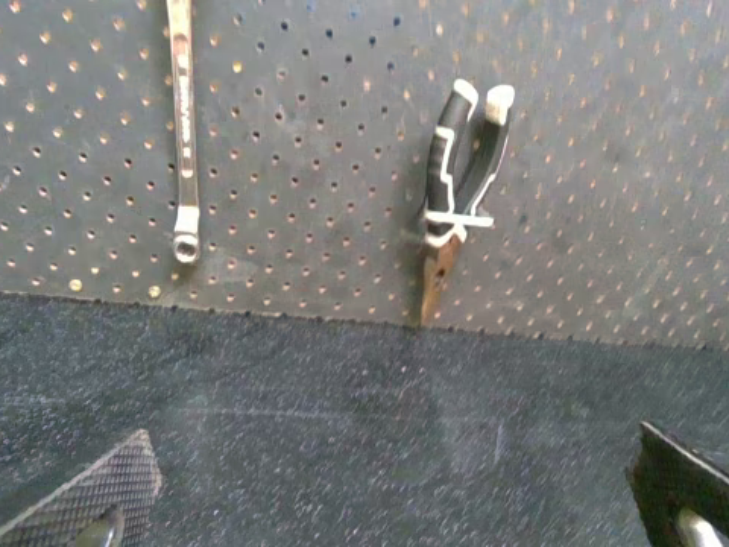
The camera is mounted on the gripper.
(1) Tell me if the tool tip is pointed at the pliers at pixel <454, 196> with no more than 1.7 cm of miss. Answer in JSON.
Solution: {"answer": false}
